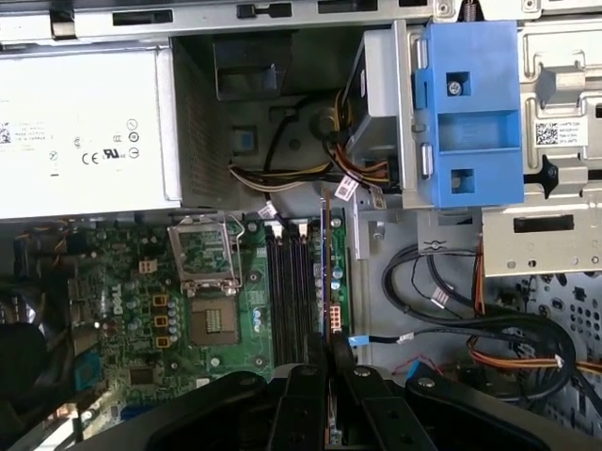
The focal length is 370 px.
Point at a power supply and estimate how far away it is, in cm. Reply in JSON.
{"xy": [84, 141], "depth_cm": 17.8}
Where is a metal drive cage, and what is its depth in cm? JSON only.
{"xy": [561, 132], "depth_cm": 17.4}
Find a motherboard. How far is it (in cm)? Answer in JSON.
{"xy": [111, 300], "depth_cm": 32.6}
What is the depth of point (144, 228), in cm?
32.4
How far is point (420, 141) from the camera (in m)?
0.175
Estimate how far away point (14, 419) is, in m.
0.222
